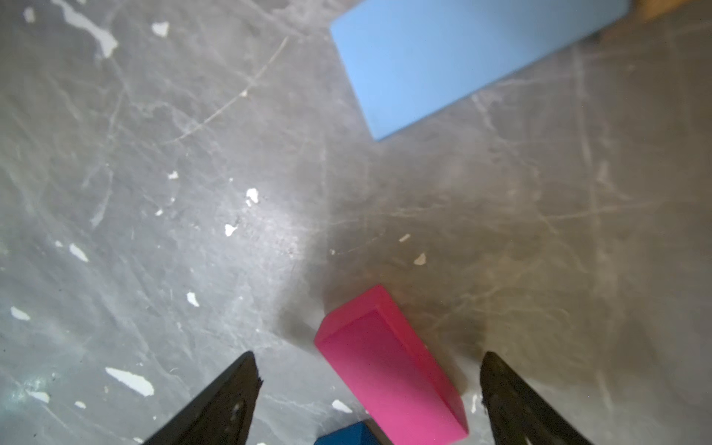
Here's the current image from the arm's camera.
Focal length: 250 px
The depth at the spot at (523, 407) is 0.068 m.
Measured from the camera, the spot at (134, 211) is 0.100 m away.
By my estimate, the spot at (130, 74) is 0.085 m from the camera.
From the lens, the spot at (287, 15) is about 0.074 m away.
Measured from the camera, the spot at (586, 312) is 0.087 m away.
By my estimate, the spot at (467, 379) is 0.102 m from the camera.
The spot at (164, 250) sits 0.104 m from the camera.
